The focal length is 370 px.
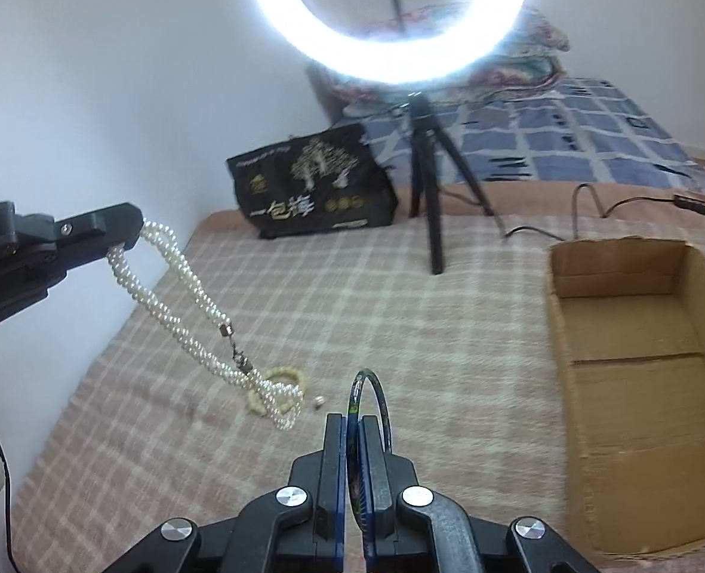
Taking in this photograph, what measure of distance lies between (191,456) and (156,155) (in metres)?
0.55

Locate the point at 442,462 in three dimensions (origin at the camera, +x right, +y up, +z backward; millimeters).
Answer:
(67, -127, -241)

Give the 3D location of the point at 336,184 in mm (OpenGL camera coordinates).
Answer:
(-21, 143, -498)

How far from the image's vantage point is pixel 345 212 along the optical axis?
0.51 metres

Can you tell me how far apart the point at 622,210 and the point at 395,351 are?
372 millimetres

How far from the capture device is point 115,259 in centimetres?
14.7

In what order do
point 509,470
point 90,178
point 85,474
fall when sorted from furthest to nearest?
point 90,178 > point 85,474 > point 509,470

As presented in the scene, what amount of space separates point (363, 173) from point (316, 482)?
1.459ft

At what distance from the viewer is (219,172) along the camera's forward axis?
0.75 metres

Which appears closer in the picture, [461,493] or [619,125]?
[461,493]

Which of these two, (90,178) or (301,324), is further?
(90,178)

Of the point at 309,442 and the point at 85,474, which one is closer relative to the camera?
the point at 309,442

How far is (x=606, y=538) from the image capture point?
5.95 inches

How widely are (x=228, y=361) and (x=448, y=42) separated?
407 millimetres

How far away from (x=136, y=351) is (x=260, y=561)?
509 mm

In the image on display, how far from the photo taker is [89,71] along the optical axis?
42.7cm

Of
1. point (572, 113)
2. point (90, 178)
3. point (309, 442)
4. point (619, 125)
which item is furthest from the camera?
point (572, 113)

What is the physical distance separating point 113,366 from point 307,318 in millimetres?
317

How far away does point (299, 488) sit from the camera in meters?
0.08

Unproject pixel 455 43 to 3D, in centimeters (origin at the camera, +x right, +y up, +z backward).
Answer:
(9.8, 23.4, -28.5)

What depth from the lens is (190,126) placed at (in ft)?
2.16

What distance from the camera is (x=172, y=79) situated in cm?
59.8

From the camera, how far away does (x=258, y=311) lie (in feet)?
1.47
